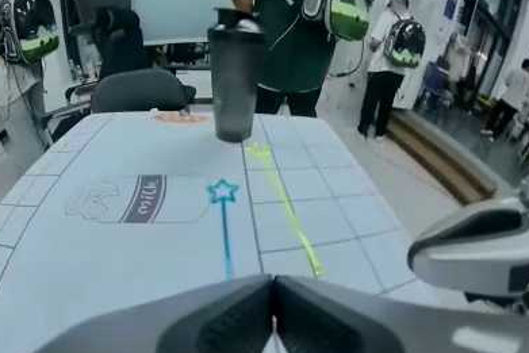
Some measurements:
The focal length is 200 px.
### The dark shaker bottle @ [234, 81] less wide than 10 cm?
yep

### Camera-wise, the dark shaker bottle @ [234, 81] or the star stick @ [225, 233], which is closer? Answer in a sentence.
Measured from the camera, the closer of the dark shaker bottle @ [234, 81] and the star stick @ [225, 233] is the star stick.

### What's the range from the camera to the milk-carton drawing @ [135, 198]? Use cm. Answer in a sentence.
From where the picture was taken, the milk-carton drawing @ [135, 198] is about 23.3 cm away.

